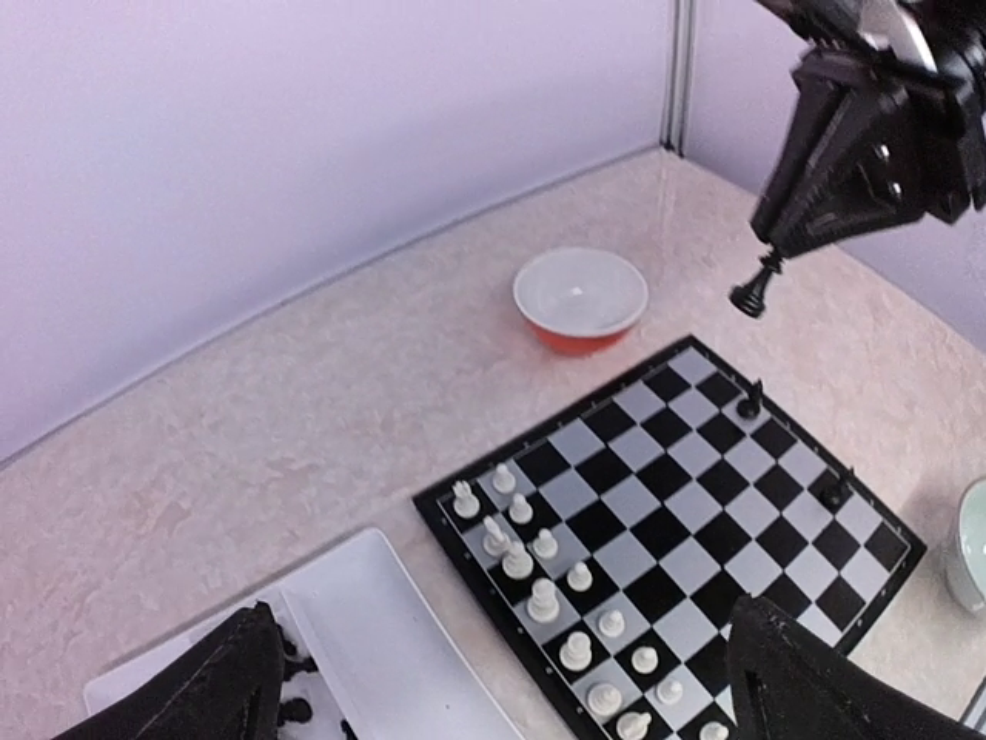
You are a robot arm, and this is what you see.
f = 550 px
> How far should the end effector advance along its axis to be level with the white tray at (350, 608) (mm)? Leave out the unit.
174
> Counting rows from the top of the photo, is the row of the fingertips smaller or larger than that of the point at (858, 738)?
smaller
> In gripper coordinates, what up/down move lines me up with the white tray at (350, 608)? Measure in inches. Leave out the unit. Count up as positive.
-8.2
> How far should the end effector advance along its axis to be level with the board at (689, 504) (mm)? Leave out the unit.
219
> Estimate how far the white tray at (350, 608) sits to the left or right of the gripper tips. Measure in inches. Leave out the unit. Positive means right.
-3.9
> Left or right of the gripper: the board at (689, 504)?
right
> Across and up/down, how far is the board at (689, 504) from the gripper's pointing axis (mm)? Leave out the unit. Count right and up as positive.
(137, -155)
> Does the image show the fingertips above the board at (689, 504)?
no
